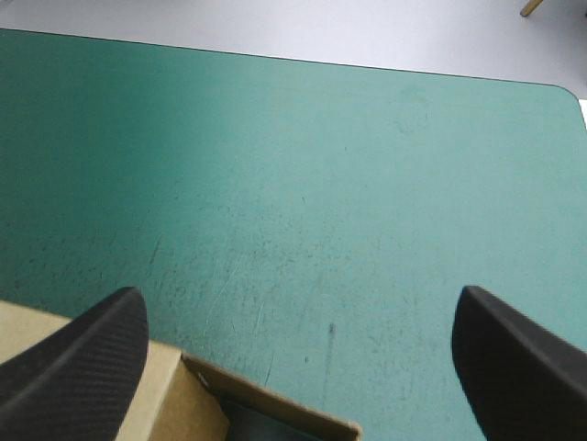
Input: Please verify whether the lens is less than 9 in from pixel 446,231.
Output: No
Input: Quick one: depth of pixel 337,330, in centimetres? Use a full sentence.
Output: Pixel 337,330 lies at roughly 44.5 cm from the camera.
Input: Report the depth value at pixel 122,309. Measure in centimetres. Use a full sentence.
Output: Looking through the camera, pixel 122,309 is about 10.6 cm away.
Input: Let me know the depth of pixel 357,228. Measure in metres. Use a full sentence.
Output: Relative to the camera, pixel 357,228 sits at a depth of 0.502 m.
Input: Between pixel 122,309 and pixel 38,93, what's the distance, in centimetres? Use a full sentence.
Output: The vector from pixel 122,309 to pixel 38,93 has a length of 56.9 cm.
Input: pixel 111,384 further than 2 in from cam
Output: Yes
